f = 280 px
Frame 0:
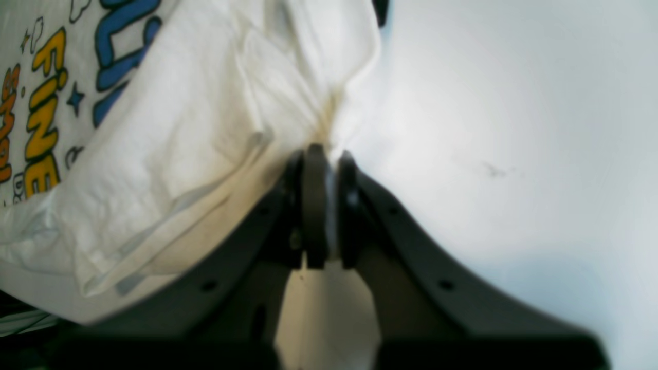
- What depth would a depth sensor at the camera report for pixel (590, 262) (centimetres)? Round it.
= 8
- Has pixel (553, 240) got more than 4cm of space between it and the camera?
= yes
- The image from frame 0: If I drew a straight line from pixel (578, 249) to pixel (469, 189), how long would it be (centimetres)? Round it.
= 4
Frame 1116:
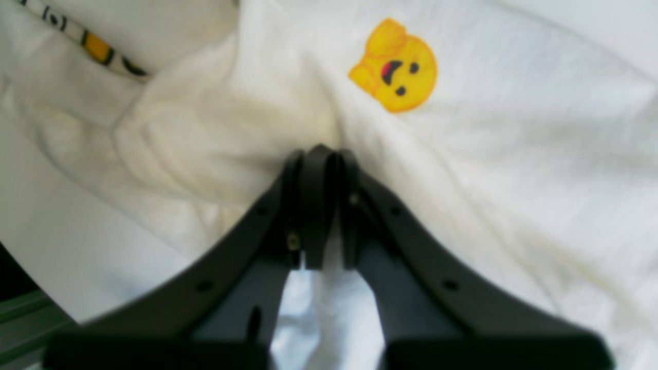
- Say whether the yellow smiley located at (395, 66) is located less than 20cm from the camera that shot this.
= yes
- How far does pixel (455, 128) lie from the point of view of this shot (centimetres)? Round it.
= 12
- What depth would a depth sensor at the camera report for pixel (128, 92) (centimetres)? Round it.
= 13
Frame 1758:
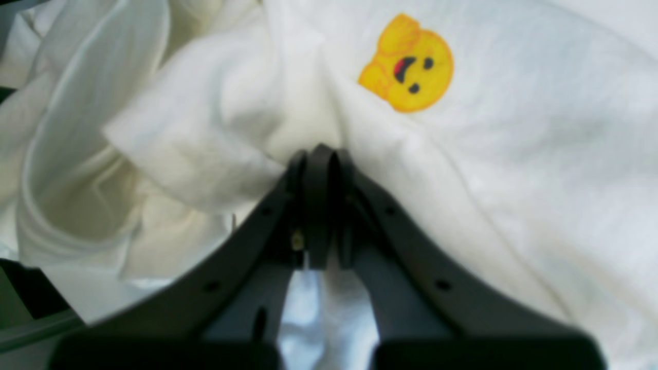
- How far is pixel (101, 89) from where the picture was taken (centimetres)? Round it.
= 13
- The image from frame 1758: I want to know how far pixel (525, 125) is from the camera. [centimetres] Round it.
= 11
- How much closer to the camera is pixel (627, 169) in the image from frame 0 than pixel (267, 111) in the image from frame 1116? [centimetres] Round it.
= 4
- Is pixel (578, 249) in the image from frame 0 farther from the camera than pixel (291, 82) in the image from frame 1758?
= no
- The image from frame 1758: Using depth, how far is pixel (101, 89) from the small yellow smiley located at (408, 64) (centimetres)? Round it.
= 14
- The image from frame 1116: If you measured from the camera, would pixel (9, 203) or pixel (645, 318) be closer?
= pixel (645, 318)
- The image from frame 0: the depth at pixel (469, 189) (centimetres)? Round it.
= 10
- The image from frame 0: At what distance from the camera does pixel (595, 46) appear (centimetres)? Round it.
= 8
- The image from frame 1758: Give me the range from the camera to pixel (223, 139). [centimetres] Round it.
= 12
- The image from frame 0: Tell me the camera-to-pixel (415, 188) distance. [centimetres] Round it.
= 10
